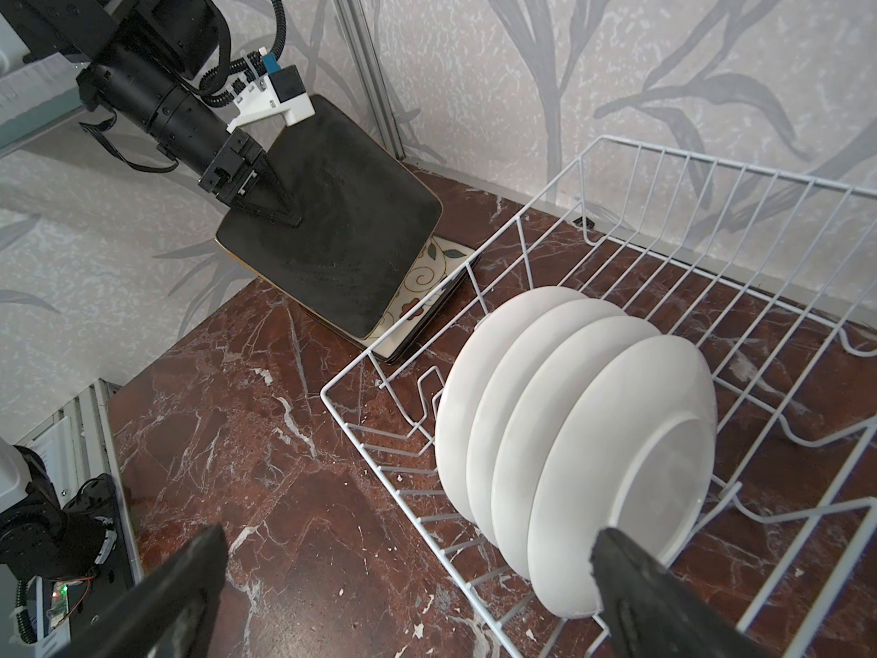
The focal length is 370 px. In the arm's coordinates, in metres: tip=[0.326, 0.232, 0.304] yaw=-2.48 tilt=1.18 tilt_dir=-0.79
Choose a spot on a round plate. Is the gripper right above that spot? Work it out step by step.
Round plate: pixel (576, 362)
Where the gripper would land: (485, 610)
Error right in the picture ~ 0.082 m
Error up in the picture ~ 0.111 m
Picture right, in the arm's axes = (cos(yaw), sin(yaw)) = (cos(-2.48), sin(-2.48)) = (-0.789, -0.614)
Picture up, in the arm's axes = (-sin(yaw), cos(yaw)) = (0.614, -0.789)
Move = error right * picture right + error up * picture up = 0.082 * (-0.789, -0.614) + 0.111 * (0.614, -0.789) = (0.003, -0.138) m
Goal = tip + move = (0.326, 0.232) + (0.003, -0.138) = (0.329, 0.094) m
Length of the move = sqrt(0.003**2 + (-0.138)**2) = 0.138 m
Lined up (within 0.02 m)? 0.138 >= 0.02, so no
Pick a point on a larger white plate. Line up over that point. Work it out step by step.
Larger white plate: pixel (503, 325)
Where the gripper would land: (485, 610)
Error right in the picture ~ 0.043 m
Error up in the picture ~ 0.146 m
Picture right, in the arm's axes = (cos(yaw), sin(yaw)) = (cos(-2.48), sin(-2.48)) = (-0.789, -0.614)
Picture up, in the arm's axes = (-sin(yaw), cos(yaw)) = (0.614, -0.789)
Move = error right * picture right + error up * picture up = 0.043 * (-0.789, -0.614) + 0.146 * (0.614, -0.789) = (0.056, -0.142) m
Goal = tip + move = (0.326, 0.232) + (0.056, -0.142) = (0.382, 0.090) m
Length of the move = sqrt(0.056**2 + (-0.142)**2) = 0.153 m
Already lined up (within 0.02 m)? 0.153 >= 0.02, so no
